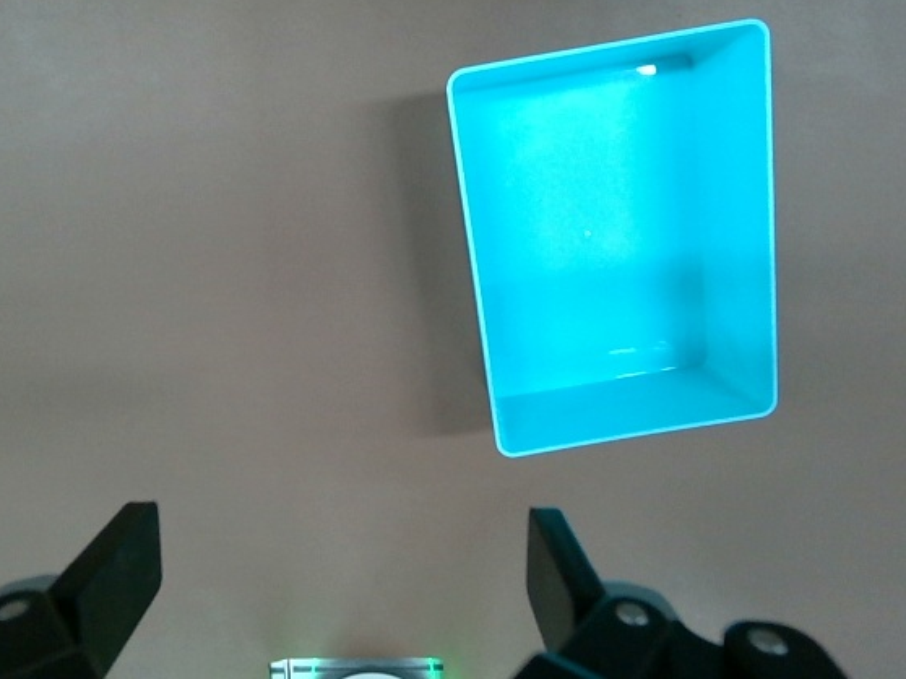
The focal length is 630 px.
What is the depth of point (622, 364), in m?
0.620
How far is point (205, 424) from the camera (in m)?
0.637
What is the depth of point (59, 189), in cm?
58.4
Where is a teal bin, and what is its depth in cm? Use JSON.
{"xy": [616, 160], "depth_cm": 57.7}
